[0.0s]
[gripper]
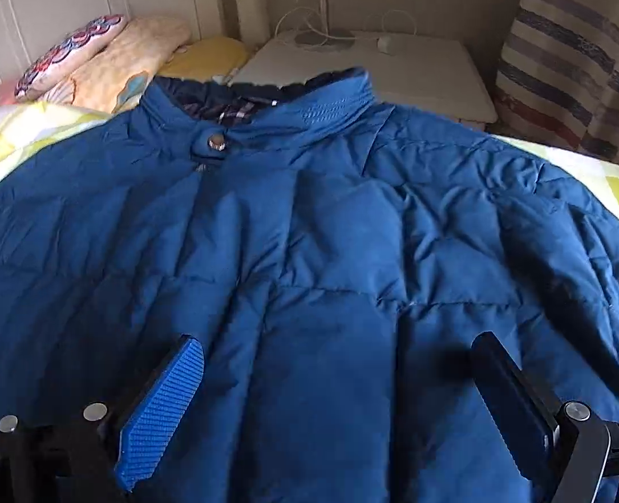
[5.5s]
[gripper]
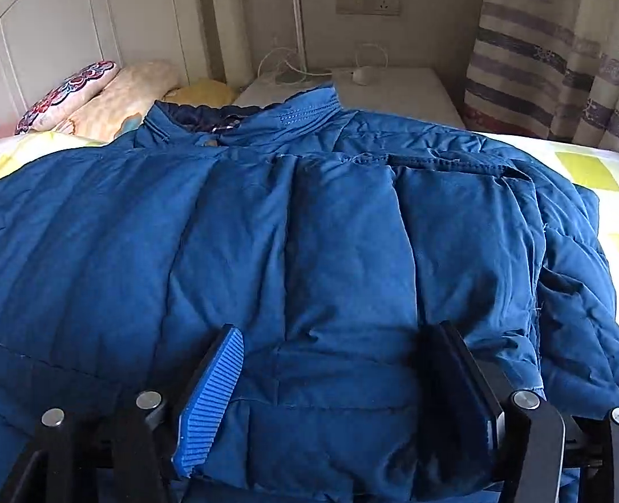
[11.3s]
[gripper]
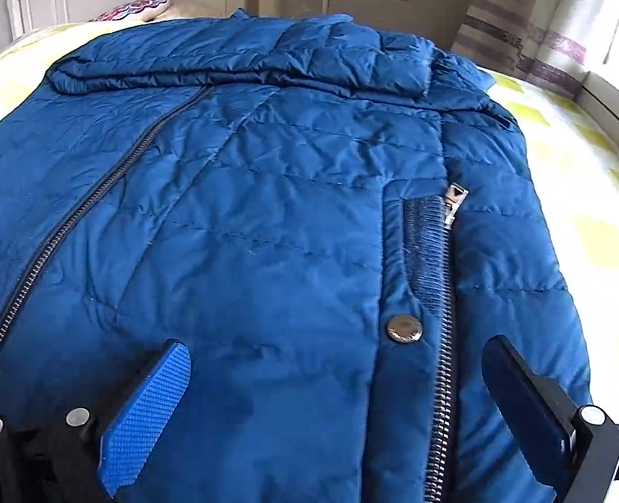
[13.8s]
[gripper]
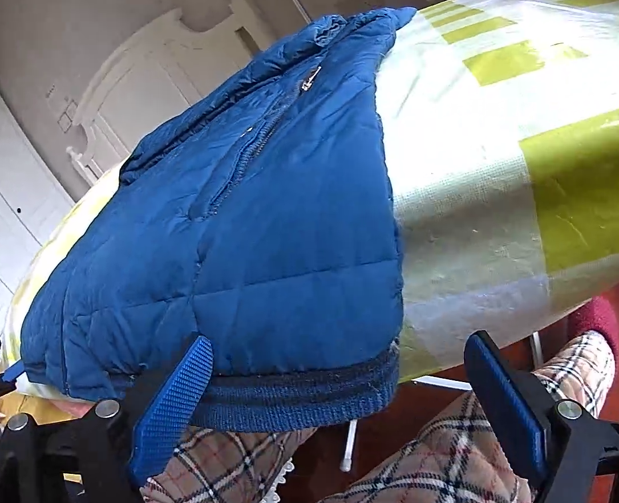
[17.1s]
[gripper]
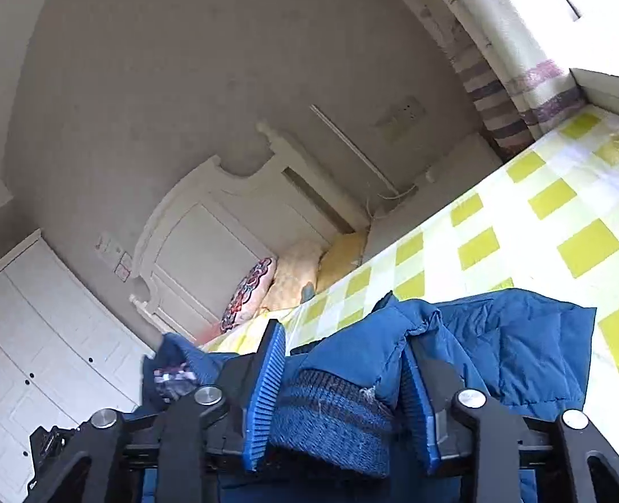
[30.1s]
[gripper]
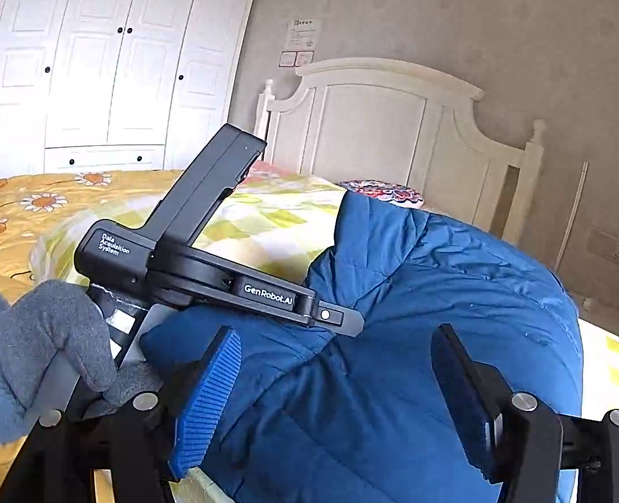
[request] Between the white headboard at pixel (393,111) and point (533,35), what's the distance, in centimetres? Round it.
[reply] around 71 centimeters
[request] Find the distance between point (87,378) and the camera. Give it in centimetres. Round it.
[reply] around 16 centimeters
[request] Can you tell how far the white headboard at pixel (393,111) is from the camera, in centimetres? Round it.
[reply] around 142 centimeters
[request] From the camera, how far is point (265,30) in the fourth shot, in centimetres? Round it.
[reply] around 118 centimeters
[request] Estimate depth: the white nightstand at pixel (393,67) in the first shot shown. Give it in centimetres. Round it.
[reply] around 63 centimeters
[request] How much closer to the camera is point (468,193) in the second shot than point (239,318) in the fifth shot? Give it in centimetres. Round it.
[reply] 115 centimeters
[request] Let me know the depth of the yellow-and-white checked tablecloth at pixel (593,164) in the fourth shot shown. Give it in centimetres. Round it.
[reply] around 8 centimeters
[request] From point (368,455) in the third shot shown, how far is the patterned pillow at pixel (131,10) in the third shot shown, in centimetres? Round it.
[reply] around 123 centimeters
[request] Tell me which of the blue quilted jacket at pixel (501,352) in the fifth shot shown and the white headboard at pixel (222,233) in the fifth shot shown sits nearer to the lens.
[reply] the blue quilted jacket
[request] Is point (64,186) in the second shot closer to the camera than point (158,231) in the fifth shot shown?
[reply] yes
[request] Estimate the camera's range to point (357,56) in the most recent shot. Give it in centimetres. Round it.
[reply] around 155 centimeters
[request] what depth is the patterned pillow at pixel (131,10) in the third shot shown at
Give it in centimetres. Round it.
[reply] around 81 centimeters
